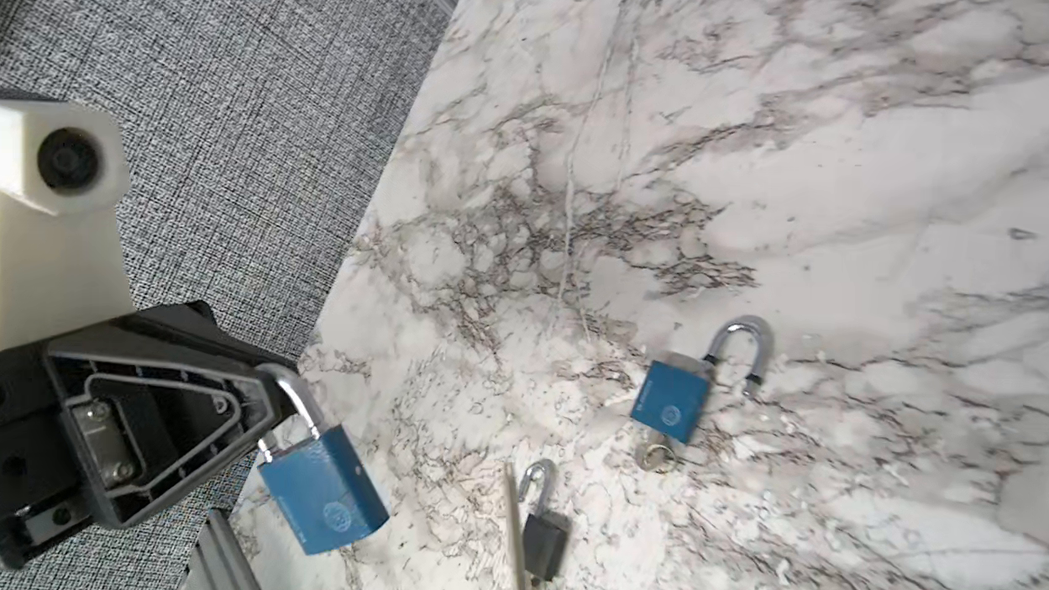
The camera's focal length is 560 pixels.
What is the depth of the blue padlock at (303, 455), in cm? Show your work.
Actual span ≈ 3.3 cm
Endpoints: (262, 478), (346, 433)
Span in pixels = sqrt((346 - 262)^2 + (478 - 433)^2) = 95 px
Distance = focal length * actual span / span in pixels = 560 * 3.3 / 95 = 19.5 cm
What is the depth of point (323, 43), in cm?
72.1
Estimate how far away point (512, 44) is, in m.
0.602
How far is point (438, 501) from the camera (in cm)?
43.0
